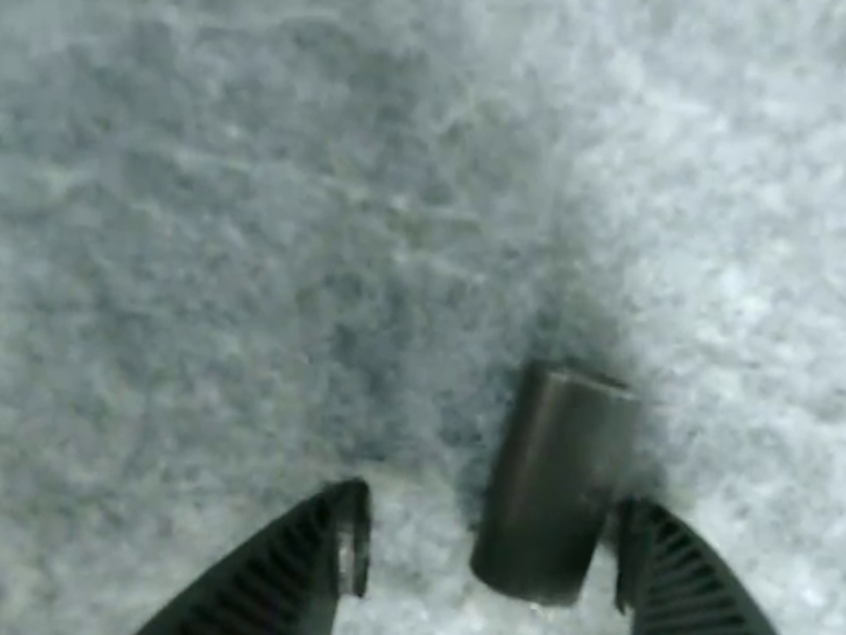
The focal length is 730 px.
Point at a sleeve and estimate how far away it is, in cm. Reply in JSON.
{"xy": [556, 487], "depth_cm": 10.1}
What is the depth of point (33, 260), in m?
0.10
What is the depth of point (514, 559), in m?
0.10
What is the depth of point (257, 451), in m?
0.11
